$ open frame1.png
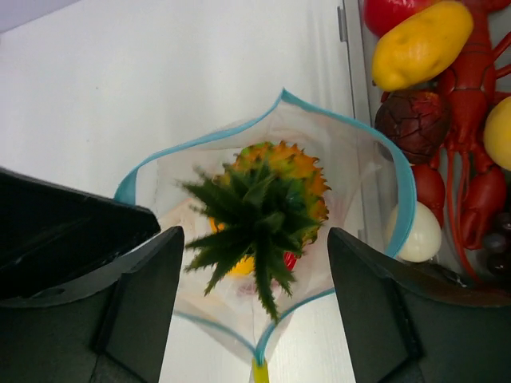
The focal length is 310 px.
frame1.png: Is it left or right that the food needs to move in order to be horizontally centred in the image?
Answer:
left
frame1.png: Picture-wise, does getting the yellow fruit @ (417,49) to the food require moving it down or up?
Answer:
down
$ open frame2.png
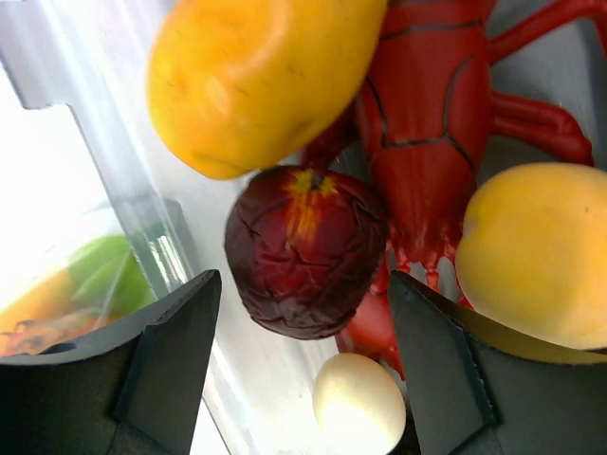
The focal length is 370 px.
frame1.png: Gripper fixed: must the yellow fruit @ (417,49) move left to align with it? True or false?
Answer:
true
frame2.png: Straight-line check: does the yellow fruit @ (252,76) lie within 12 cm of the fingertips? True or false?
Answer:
true
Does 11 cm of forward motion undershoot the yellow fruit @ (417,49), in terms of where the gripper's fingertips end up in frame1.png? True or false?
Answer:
true
